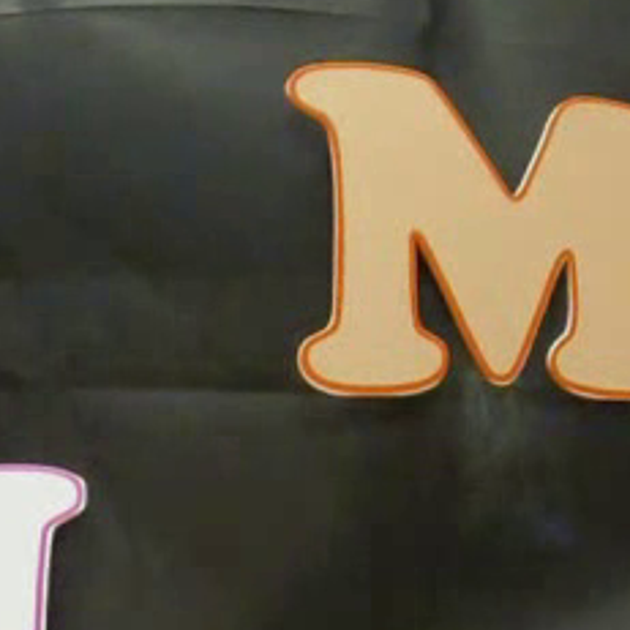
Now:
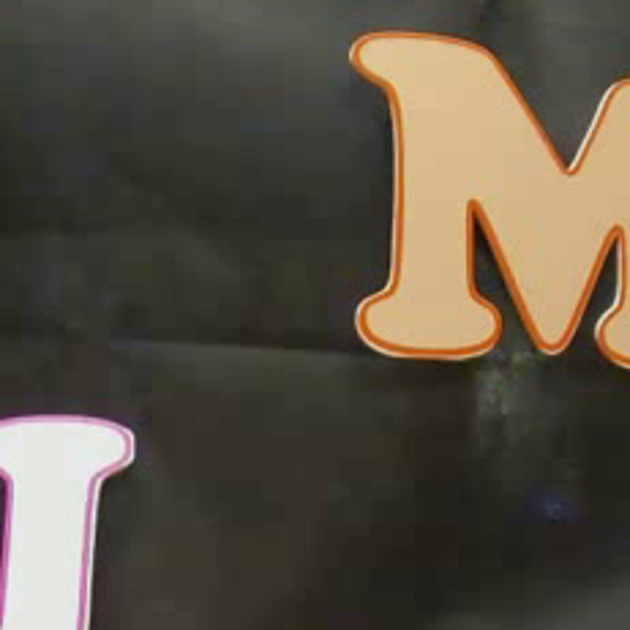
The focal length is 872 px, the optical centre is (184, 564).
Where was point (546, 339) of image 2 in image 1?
[496, 370]
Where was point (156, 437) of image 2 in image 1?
[108, 483]
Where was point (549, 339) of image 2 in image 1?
[499, 370]
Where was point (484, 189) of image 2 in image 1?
[426, 219]
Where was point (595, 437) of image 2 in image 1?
[552, 467]
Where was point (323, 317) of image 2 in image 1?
[267, 357]
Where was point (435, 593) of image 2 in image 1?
[393, 628]
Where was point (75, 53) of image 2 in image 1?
[17, 98]
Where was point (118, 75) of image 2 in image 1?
[60, 119]
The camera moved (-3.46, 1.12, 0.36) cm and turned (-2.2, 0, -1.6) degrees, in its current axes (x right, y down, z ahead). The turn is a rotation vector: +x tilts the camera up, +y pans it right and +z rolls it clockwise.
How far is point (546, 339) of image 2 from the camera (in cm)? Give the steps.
Match in image 1: (496, 370)
Lens distortion: too large to triangulate
Depth ~ 60.1 cm
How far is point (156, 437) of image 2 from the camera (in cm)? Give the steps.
Match in image 1: (108, 483)
Lens distortion: too large to triangulate
Depth ~ 65.7 cm
